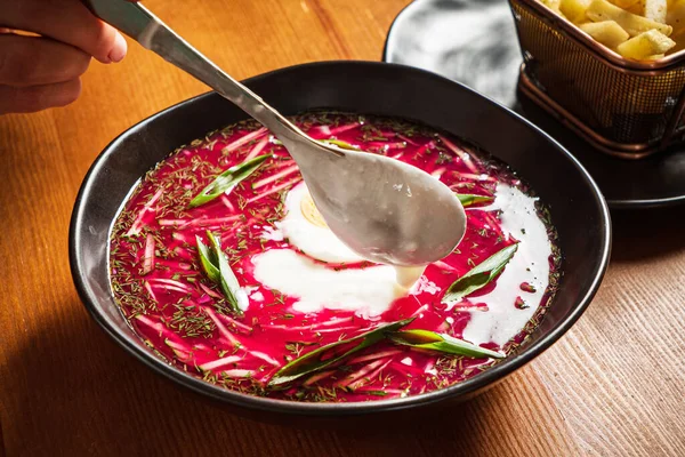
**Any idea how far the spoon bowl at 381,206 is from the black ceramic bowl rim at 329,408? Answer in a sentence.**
The actual distance between the spoon bowl at 381,206 and the black ceramic bowl rim at 329,408 is close to 9.8 cm.

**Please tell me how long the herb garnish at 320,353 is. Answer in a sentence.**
Judging from the image, the herb garnish at 320,353 is about 5.3 cm long.

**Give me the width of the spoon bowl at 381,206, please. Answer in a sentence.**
The spoon bowl at 381,206 is approximately 3.7 cm in width.

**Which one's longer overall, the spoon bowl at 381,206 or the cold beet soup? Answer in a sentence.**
By real-world size, the winner out of the spoon bowl at 381,206 and the cold beet soup is the cold beet soup.

